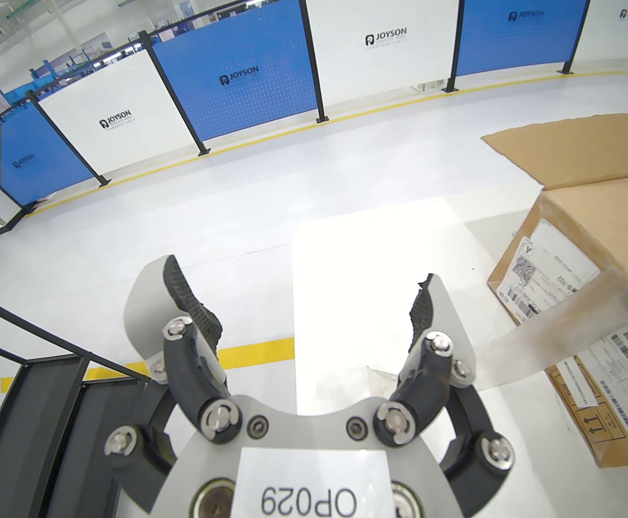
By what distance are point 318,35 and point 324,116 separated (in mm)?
696

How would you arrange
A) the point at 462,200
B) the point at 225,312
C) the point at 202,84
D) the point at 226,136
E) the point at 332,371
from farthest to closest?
the point at 226,136
the point at 202,84
the point at 225,312
the point at 462,200
the point at 332,371

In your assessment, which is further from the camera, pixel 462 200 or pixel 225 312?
pixel 225 312

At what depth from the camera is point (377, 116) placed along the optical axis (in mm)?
2349

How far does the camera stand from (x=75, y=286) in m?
1.574

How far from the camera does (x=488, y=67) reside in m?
2.282

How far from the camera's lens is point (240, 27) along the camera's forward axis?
1.942 meters

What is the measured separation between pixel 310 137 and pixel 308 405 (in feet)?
8.208

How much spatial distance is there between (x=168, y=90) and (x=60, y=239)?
5.847ft

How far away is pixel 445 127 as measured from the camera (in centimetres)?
195.3

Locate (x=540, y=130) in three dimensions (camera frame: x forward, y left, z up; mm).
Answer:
(288, -318, 181)

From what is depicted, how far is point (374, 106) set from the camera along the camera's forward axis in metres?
2.539

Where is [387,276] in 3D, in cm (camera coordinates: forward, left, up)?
(38.1, -13.5, -2.0)

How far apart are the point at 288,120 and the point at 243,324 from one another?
240.1cm

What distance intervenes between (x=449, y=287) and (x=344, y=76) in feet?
9.014

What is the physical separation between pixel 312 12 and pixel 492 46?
1.865 meters

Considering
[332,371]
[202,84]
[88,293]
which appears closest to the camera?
[332,371]

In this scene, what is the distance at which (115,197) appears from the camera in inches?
94.34

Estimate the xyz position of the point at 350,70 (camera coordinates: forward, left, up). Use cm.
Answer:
(226.5, -46.1, 193.6)

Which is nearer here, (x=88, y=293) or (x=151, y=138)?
(x=88, y=293)

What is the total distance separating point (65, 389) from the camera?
2.271 feet

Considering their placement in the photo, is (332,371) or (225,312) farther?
(225,312)

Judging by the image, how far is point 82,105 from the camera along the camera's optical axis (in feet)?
7.191
